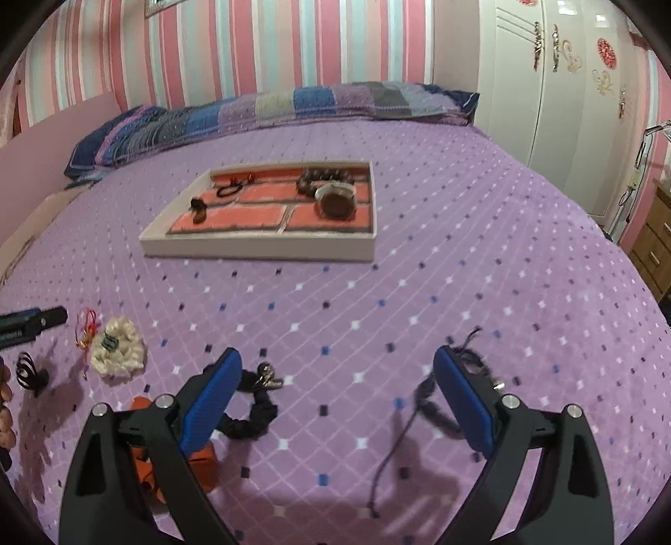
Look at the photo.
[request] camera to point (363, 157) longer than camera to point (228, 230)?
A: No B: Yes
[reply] B
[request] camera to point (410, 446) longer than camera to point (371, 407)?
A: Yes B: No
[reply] B
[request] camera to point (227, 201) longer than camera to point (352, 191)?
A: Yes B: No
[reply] A
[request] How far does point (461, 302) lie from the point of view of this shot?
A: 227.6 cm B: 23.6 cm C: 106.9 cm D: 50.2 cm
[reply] B
